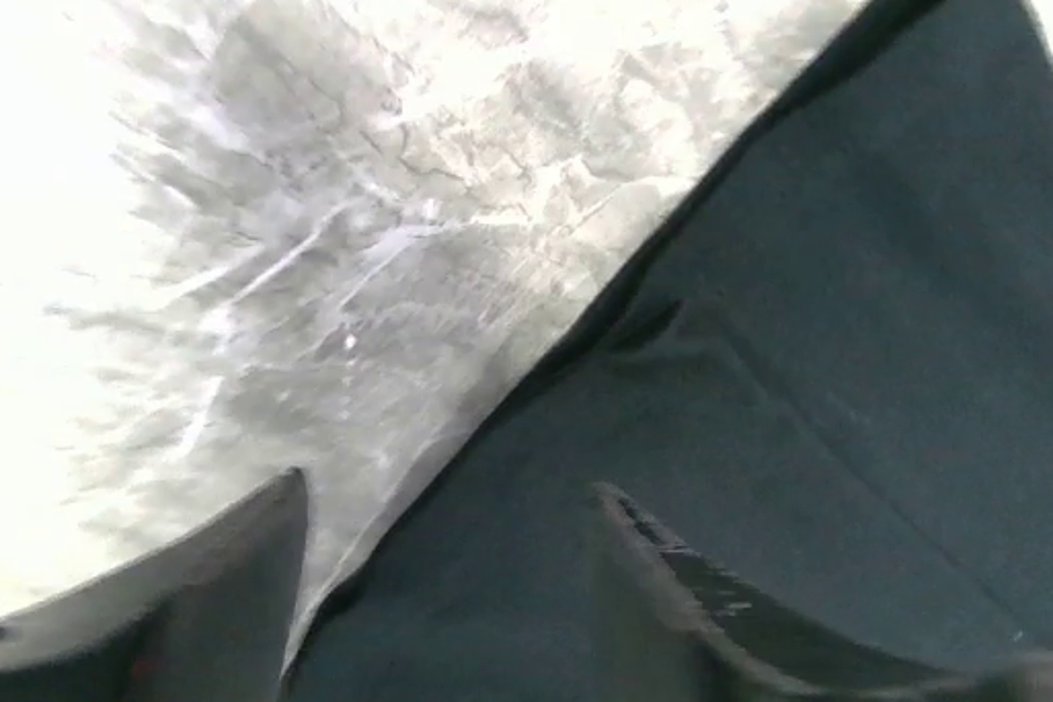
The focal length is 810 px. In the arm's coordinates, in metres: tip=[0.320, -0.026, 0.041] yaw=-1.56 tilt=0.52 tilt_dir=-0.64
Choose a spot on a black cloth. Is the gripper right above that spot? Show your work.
Black cloth: at (854, 374)
Where the gripper would land: (399, 411)
Gap right in the image ≈ 0.119 m
Gap up in the image ≈ -0.004 m
Image right, in the arm's axes = (cos(yaw), sin(yaw)) = (cos(-1.56), sin(-1.56)) = (0.011, -1.000)
Image up, in the arm's axes = (-sin(yaw), cos(yaw)) = (1.000, 0.011)
Move = gap right × image right + gap up × image up = 0.119 × (0.011, -1.000) + (-0.004) × (1.000, 0.011) = (-0.003, -0.119) m
New position = tip + move = (0.320, -0.026) + (-0.003, -0.119) = (0.317, -0.145) m
Length of the move = √((-0.003)² + (-0.119)²) = 0.119 m
Lined up (within 0.02 m)? 0.119 ≥ 0.02, so no
